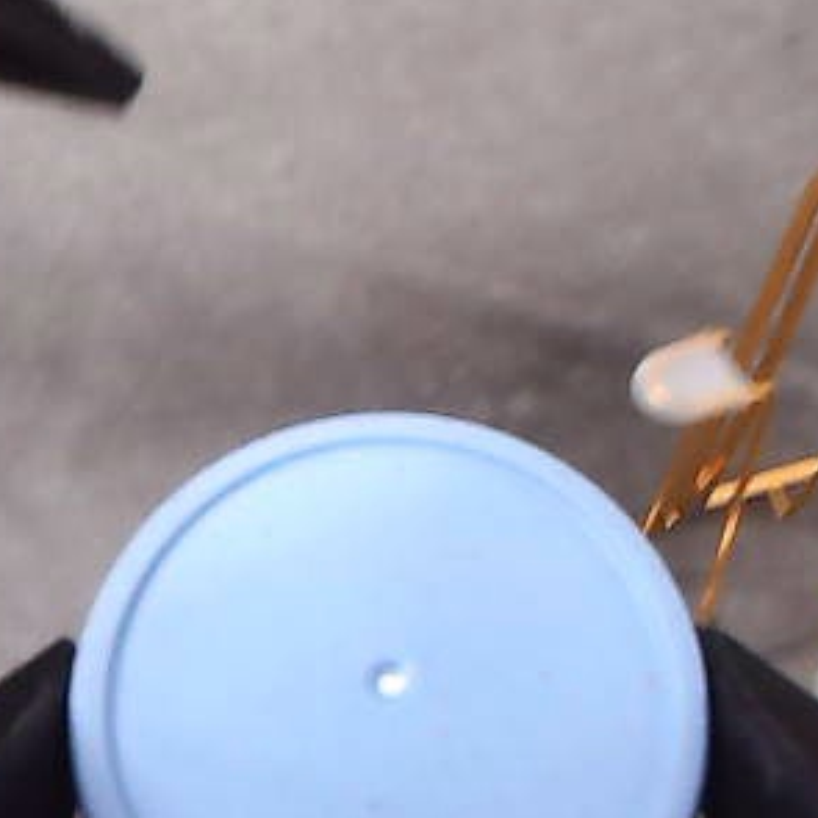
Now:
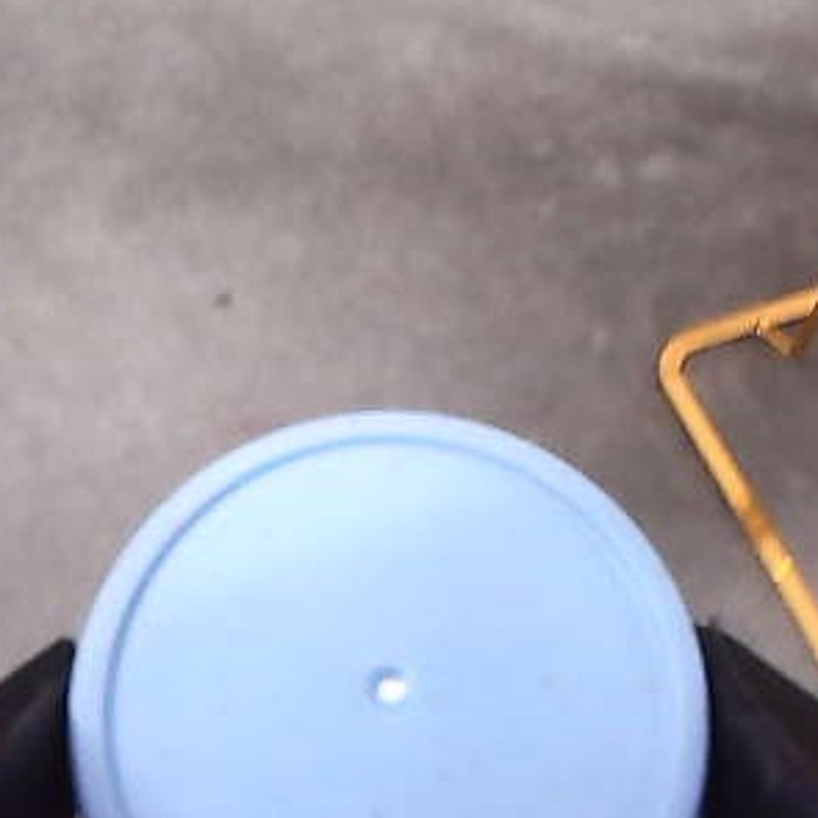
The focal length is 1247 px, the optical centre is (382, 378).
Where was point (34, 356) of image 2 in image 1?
[11, 596]
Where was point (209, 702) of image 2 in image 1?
moved
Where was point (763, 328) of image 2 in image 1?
hidden
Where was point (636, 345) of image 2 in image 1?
hidden
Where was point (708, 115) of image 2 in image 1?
[563, 354]
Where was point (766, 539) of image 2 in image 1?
hidden
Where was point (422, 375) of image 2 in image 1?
hidden
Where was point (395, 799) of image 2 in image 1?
moved
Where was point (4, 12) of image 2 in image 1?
out of view
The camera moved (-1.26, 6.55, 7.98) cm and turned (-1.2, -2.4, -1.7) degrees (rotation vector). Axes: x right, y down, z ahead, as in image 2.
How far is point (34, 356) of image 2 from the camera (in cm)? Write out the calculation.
Match in image 1: (11, 596)
Lens distortion: small
Corrected for the turn = (11, 596) rotated by (1.2, 2.4, 1.7) degrees = (63, 557)
Shift in y = 557 - 356 = 201 px
Pixels from centre = 557 - 378 = 179 px
Depth = (focal length * move down - pixels from centre * move ahead) / shift = (1247 * 6.55 - 179 * 7.98) / 201 = (8167.85 - 1428.42) / 201 = 6739.43 / 201 = 33.5 cm
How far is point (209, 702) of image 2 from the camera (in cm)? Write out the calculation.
Match in image 1: it moved, so can't triangulate
Depth by eye ~ 11.1 cm
